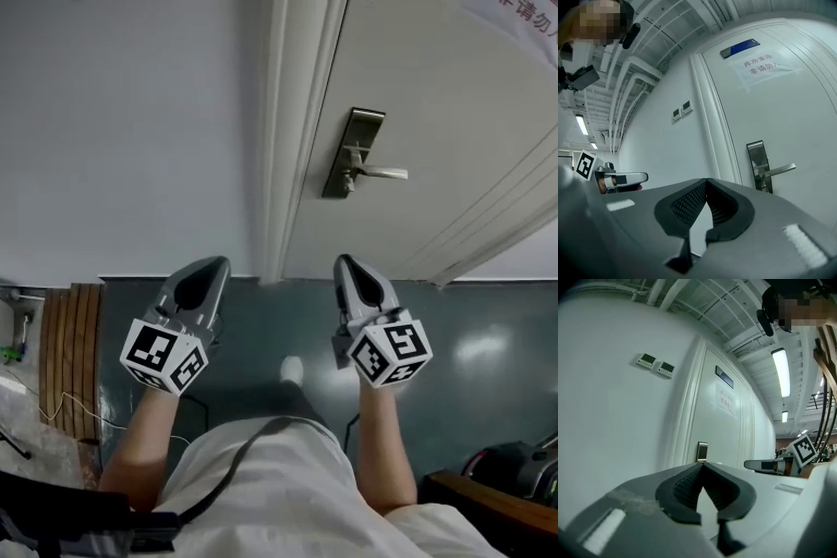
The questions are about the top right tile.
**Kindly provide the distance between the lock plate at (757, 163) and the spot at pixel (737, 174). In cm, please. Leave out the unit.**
10.0

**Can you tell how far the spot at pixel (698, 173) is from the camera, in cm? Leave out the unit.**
45.5

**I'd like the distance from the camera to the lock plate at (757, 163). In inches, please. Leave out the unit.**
10.9

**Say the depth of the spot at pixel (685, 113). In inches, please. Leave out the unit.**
21.4

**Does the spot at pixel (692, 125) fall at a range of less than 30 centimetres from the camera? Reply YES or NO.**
NO.

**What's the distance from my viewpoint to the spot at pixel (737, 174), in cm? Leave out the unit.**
32.7

